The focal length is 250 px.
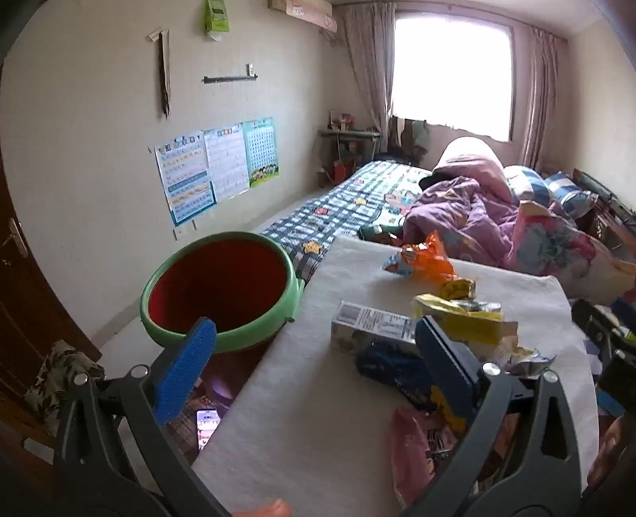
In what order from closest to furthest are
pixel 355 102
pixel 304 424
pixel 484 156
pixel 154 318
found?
pixel 304 424 < pixel 154 318 < pixel 484 156 < pixel 355 102

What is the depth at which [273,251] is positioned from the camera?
386 mm

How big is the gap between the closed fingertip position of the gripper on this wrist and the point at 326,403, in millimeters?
160

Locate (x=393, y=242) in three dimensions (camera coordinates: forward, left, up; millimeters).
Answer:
(939, -304, 29)

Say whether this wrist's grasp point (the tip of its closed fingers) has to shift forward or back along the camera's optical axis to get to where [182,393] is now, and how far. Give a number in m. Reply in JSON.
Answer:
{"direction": "back", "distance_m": 0.062}

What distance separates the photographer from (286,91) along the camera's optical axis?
6.422 ft

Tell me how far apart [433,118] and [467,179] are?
1.50 m

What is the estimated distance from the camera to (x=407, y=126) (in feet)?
7.86

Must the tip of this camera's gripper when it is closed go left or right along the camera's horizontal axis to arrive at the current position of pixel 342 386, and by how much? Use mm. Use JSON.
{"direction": "right", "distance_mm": 29}

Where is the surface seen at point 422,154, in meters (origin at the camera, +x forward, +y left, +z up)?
(2.477, -1.219, 1.092)

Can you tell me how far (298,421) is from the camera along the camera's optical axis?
20.6cm

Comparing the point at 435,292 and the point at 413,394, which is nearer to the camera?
the point at 413,394

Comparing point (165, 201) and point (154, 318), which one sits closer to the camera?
point (154, 318)

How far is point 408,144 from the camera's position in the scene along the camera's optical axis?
8.195 feet

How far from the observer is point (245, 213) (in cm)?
201.6

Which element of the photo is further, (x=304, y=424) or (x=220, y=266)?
(x=220, y=266)

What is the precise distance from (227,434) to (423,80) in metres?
3.06

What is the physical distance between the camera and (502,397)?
0.05 meters

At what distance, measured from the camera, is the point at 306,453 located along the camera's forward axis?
17.7 centimetres

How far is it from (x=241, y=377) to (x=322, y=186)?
9.252 ft

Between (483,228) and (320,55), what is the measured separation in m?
2.58

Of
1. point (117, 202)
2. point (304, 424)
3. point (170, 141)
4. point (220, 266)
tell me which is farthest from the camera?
point (170, 141)

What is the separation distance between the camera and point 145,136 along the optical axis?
1.05m

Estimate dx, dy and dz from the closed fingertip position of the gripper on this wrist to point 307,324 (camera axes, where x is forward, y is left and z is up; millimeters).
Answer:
(187, 11, -65)

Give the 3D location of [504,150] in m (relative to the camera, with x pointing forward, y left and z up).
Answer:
(1.942, -2.077, 1.094)

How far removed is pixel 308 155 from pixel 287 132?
46.5cm

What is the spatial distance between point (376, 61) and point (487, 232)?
2363mm
